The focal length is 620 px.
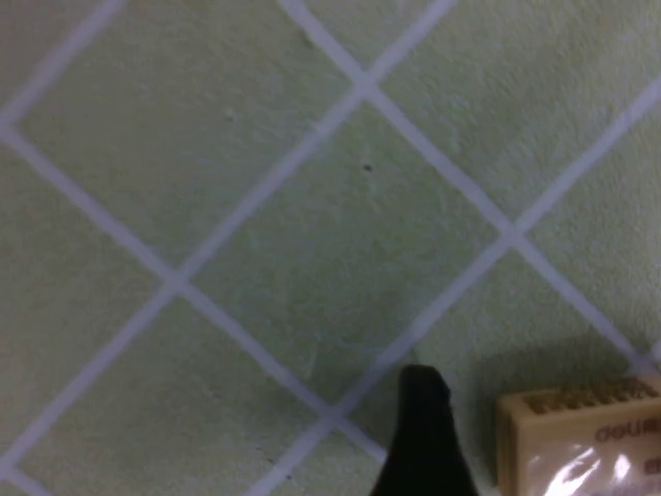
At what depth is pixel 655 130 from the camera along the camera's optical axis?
122mm

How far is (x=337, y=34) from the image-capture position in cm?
11.5

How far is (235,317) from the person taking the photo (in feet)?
0.41

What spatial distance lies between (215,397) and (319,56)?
0.229ft

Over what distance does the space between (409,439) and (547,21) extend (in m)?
0.08

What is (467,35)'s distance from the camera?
117 mm

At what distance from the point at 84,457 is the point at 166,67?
0.258 feet

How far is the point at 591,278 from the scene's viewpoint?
126 mm

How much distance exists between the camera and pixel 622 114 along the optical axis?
121 millimetres

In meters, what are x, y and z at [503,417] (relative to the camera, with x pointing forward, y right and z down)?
(0.122, 0.034, 0.031)

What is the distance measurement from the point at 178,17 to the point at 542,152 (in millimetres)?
74

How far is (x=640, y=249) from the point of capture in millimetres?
126

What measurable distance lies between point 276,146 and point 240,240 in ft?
0.06

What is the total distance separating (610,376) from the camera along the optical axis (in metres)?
0.13

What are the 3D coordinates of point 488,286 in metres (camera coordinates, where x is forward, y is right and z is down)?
(0.125, 0.032, 0.006)

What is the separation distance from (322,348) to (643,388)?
63 millimetres

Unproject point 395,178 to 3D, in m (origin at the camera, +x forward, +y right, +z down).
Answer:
(0.120, 0.013, -0.015)

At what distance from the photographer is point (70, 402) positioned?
124 millimetres
